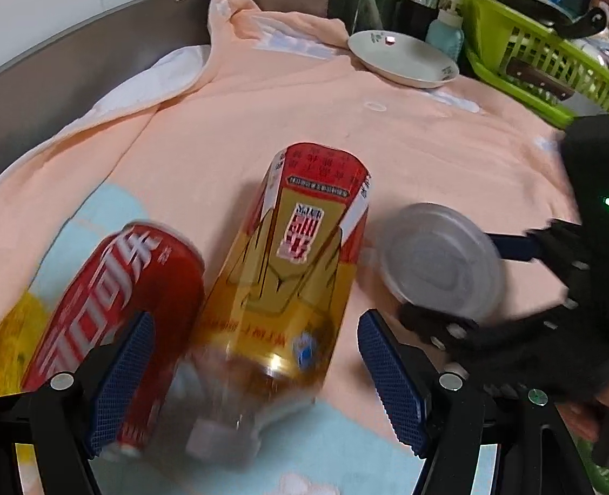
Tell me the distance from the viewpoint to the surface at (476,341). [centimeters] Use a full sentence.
Measured from the camera, the surface at (476,341) is 13 cm away.
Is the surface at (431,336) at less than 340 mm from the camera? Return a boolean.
true
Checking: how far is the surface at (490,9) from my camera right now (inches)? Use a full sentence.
Looking through the camera, the surface at (490,9) is about 13 in away.
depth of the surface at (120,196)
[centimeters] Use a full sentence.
Along the camera's viewing axis, the surface at (120,196) is 24 cm out.
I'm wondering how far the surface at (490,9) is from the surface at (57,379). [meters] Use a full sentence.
distance from the surface at (57,379) to the surface at (490,9) is roughly 0.57 m
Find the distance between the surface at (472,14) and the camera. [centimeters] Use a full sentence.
The surface at (472,14) sits 39 cm from the camera.
